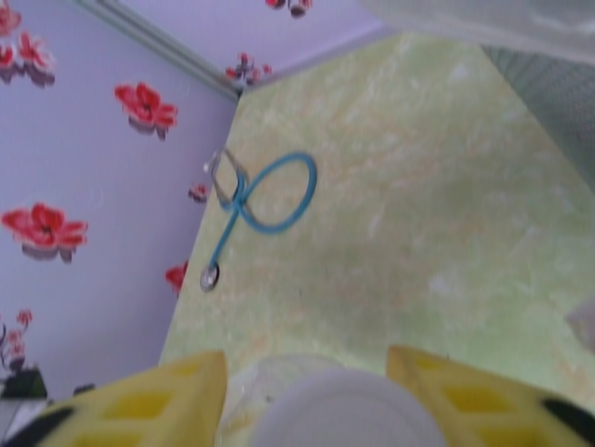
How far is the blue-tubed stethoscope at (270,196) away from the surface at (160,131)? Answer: Approximately 30.3 cm
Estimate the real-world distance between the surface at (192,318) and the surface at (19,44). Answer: Approximately 49.9 cm
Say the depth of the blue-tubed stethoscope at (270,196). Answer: Approximately 54.1 cm
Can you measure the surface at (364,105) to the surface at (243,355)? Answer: Approximately 36.0 cm
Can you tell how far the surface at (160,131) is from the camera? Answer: Approximately 69.3 cm
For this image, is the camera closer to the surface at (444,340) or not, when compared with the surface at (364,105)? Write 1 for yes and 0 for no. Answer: 1
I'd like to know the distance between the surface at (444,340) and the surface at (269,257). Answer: Approximately 26.4 cm
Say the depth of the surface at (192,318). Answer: Approximately 60.0 cm
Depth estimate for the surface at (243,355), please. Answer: Approximately 47.8 cm
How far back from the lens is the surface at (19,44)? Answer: Approximately 54.7 cm
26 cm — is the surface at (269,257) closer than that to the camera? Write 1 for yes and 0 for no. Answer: 0
